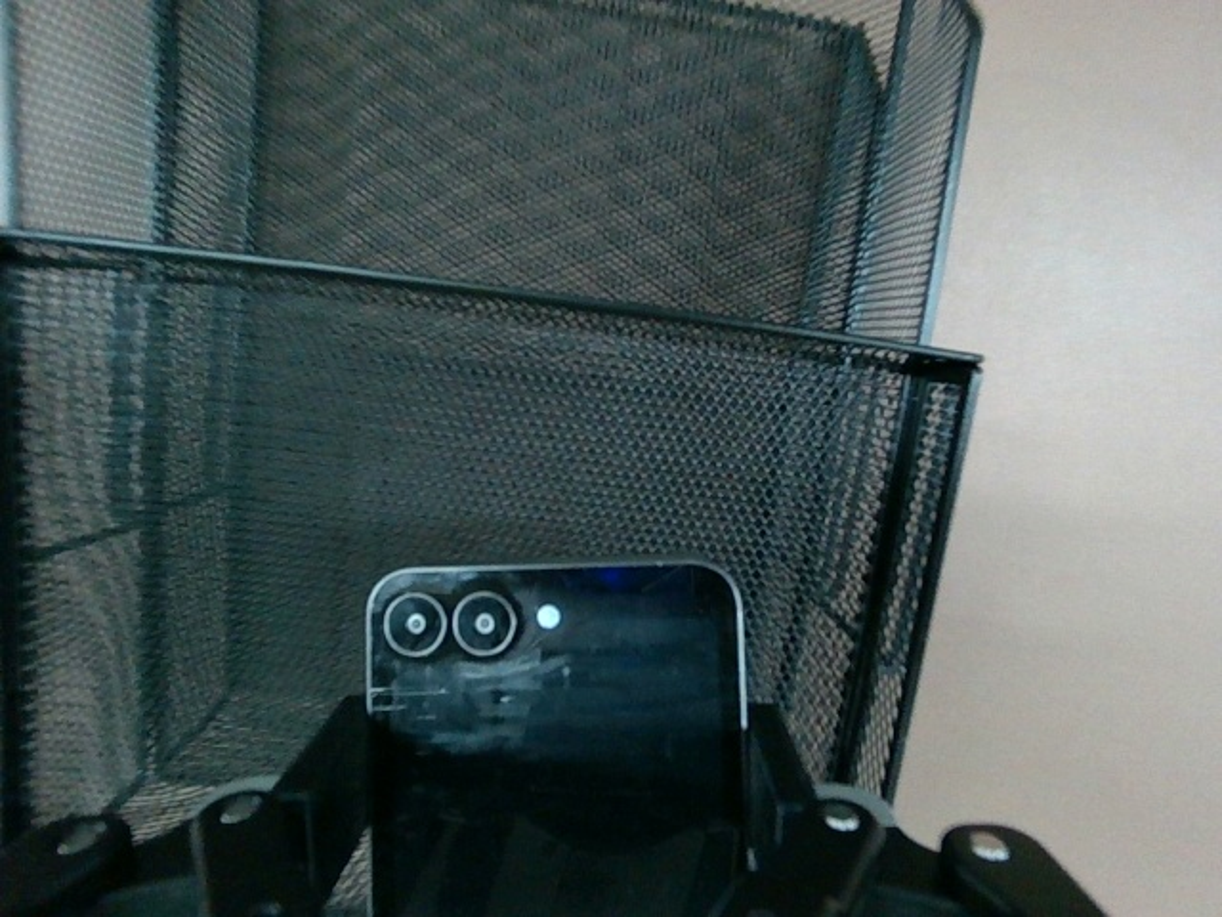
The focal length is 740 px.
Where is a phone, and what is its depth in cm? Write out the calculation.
Position in the image: (558, 707)
Endpoints: (375, 739), (743, 739)
Size in pixels = 743 - 375 = 368 px
Actual size ≈ 7.0 cm
Depth = focal length * actual size / size in pixels = 740 * 7.0 / 368 = 14.1 cm
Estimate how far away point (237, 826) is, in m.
0.106
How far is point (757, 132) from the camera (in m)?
0.307
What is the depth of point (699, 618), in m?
0.141
